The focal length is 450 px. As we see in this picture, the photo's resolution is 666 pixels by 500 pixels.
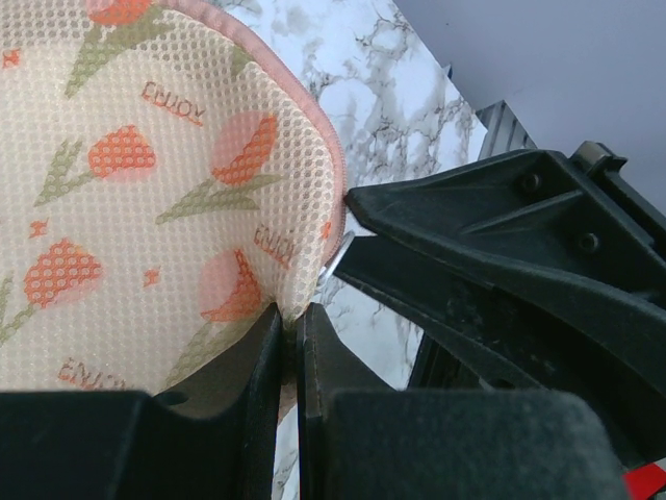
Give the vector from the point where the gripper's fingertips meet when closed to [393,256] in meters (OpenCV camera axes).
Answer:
(0.035, -0.018, 0.013)

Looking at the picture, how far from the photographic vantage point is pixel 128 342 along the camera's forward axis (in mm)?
148

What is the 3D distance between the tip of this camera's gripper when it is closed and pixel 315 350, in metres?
0.05

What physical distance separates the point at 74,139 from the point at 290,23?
0.27 m

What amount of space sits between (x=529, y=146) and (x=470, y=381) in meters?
0.36

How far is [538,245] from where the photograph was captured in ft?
0.50

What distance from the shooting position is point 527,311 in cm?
16.1

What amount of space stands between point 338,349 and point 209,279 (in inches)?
2.69

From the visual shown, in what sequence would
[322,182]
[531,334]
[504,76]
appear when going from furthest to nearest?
[504,76], [531,334], [322,182]

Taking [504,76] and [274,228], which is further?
[504,76]

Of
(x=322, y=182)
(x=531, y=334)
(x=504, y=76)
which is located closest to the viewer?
(x=322, y=182)

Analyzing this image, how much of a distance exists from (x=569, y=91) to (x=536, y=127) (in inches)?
2.54

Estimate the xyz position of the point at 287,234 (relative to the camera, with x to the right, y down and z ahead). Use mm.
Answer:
(-14, -5, 138)

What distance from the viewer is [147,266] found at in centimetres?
15.2

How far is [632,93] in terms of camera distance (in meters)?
0.52

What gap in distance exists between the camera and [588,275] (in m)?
0.15

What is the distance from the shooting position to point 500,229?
5.89 inches

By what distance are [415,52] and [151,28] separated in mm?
385

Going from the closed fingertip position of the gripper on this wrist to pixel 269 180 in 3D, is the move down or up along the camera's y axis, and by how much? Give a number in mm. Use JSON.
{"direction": "up", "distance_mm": 42}

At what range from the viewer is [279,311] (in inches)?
5.17

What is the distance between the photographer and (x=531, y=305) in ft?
0.53

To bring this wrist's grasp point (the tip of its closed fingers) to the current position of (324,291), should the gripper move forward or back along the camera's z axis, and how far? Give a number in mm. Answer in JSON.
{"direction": "forward", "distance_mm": 197}

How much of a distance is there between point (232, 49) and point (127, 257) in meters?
0.08

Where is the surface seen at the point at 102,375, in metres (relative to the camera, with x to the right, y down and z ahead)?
(-0.076, 0.042, 0.145)

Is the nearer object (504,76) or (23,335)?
(23,335)

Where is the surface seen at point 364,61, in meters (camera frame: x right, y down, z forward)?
(0.029, -0.175, 0.423)
